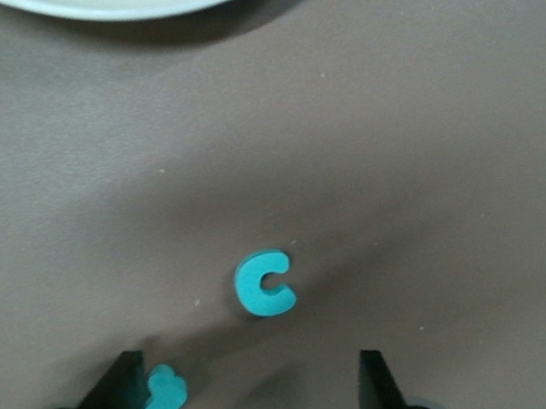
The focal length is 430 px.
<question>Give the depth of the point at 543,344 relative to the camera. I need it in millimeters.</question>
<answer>196 mm</answer>
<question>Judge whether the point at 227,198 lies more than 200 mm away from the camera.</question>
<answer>no</answer>
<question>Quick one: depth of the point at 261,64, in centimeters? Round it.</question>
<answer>16 cm</answer>
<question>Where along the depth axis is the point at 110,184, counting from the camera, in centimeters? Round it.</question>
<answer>16 cm</answer>
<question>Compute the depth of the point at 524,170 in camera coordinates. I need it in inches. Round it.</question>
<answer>7 in</answer>
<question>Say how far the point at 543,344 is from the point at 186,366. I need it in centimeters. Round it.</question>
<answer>16 cm</answer>
